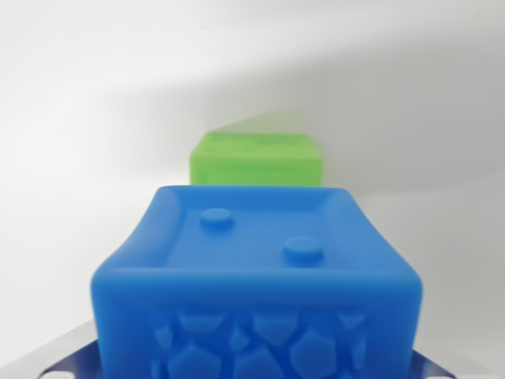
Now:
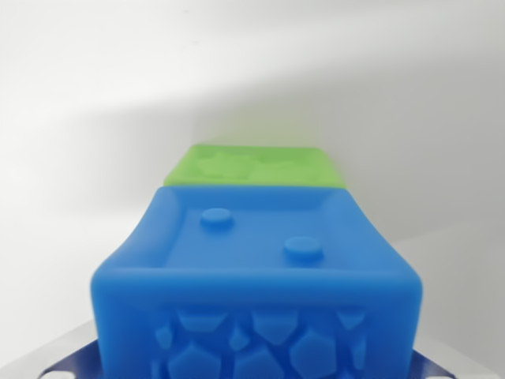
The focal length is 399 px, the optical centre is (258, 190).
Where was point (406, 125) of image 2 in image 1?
[375, 116]
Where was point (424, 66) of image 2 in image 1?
[388, 70]
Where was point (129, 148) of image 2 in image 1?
[156, 134]
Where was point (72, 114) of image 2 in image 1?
[112, 107]
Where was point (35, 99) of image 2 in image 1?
[83, 96]
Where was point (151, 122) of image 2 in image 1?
[174, 114]
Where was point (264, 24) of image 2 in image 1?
[263, 38]
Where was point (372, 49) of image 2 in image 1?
[347, 57]
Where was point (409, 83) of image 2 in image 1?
[376, 83]
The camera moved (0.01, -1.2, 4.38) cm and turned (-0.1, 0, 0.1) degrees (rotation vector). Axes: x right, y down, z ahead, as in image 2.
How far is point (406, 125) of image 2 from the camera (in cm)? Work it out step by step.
Match in image 1: (375, 116)
Lens distortion: small
Corrected for the turn = (375, 116) rotated by (0.1, 0, -0.1) degrees = (375, 115)
Parallax in x = 375 - 406 = -31 px
Pixels from centre = 375 - 258 = 117 px
Depth = (focal length × move right - pixels from centre × move ahead) / parallax = (399 × 0.01 - 117 × 4.38) / (-31) = (3.99 - 512.46) / (-31) = -508.47 / (-31) = 16.4 cm
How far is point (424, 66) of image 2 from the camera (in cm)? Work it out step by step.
Match in image 1: (388, 70)
Lens distortion: small
Corrected for the turn = (388, 70) rotated by (0.1, 0, -0.1) degrees = (388, 69)
Parallax in x = 388 - 424 = -36 px
Pixels from centre = 388 - 258 = 130 px
Depth = (focal length × move right - pixels from centre × move ahead) / parallax = (399 × 0.01 - 130 × 4.38) / (-36) = (3.99 - 569.4) / (-36) = -565.41 / (-36) = 15.7 cm
